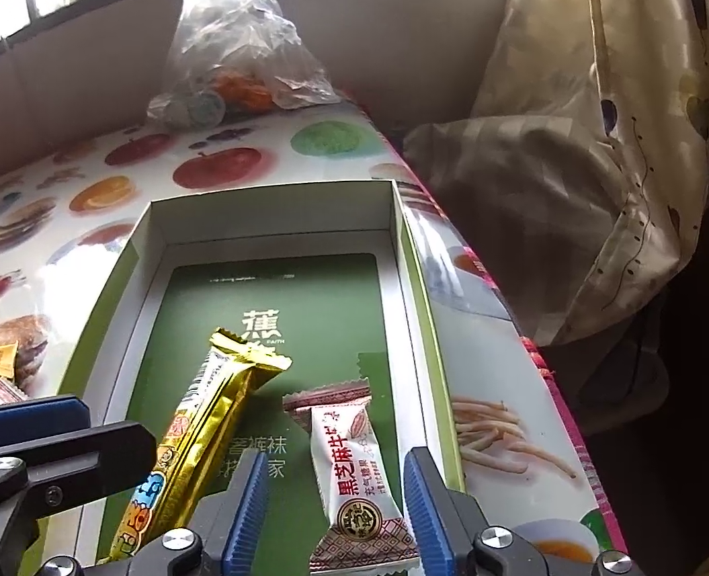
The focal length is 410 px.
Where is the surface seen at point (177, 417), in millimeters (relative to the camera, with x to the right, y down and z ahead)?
(-66, 47, 137)

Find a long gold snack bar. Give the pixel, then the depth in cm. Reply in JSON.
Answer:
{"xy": [200, 419], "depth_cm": 13.4}

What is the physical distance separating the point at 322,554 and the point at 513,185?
49.2 cm

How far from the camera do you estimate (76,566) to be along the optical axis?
5.4 centimetres

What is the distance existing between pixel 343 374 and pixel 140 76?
0.557m

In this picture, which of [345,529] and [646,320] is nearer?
[345,529]

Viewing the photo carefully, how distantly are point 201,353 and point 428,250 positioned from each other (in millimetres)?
141

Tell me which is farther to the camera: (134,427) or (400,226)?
(400,226)

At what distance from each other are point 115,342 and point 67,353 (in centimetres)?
4.7

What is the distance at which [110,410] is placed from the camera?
160 mm

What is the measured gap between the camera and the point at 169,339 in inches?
7.54

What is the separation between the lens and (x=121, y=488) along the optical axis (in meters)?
0.089

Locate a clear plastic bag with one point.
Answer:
(240, 43)

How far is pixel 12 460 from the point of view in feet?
0.196

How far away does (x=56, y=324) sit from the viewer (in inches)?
8.20

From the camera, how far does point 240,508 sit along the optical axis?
8.2cm

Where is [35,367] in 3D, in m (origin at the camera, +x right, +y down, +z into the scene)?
(-0.184, 0.038, 0.183)

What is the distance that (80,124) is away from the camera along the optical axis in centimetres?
49.4

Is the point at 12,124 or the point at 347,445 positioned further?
the point at 12,124
